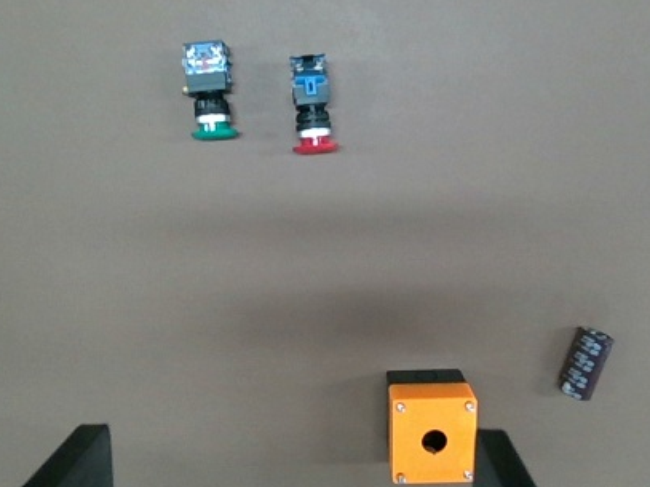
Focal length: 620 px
If the photo is flipped horizontally, on which side of the red button seen at [312, 106] would the twin seen at [210, 91] appear: right or left? Format: JSON Answer: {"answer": "right"}
Would the twin seen at [210, 91] appear on the right or left if this photo were shown unmirrored? Format: JSON Answer: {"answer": "left"}
